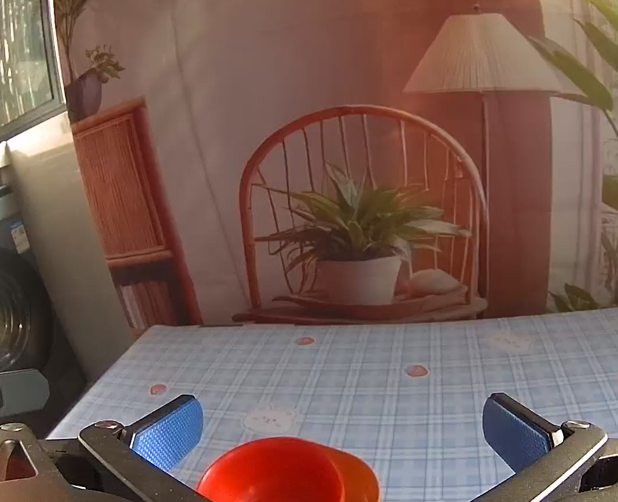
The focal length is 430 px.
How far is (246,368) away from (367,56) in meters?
0.495

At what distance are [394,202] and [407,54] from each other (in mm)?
241

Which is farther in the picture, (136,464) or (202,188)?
(202,188)

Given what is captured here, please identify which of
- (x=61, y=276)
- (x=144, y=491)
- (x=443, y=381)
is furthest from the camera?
(x=61, y=276)

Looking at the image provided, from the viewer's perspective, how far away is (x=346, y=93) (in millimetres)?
641

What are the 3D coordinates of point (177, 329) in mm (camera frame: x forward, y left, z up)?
(761, 241, -139)

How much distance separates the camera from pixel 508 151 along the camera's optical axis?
2.029ft

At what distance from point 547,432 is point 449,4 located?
0.645 metres

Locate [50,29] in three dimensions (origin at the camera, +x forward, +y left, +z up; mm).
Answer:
(1247, 969, 846)

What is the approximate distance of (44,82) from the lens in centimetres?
137.8

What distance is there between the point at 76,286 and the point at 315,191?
1094mm

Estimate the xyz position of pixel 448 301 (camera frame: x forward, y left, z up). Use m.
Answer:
(0.737, -0.246, -0.087)

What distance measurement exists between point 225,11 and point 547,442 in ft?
2.388

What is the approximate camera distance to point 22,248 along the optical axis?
130.8 cm

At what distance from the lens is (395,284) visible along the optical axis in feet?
2.430

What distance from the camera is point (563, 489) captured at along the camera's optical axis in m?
0.058

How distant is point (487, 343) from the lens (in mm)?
545

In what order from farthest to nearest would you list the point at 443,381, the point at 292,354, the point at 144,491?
the point at 292,354 > the point at 443,381 > the point at 144,491

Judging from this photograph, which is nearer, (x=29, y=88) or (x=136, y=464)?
(x=136, y=464)

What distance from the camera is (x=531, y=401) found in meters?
0.421

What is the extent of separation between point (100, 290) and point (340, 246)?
991 millimetres

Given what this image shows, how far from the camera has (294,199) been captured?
0.725 meters

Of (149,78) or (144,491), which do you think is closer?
(144,491)
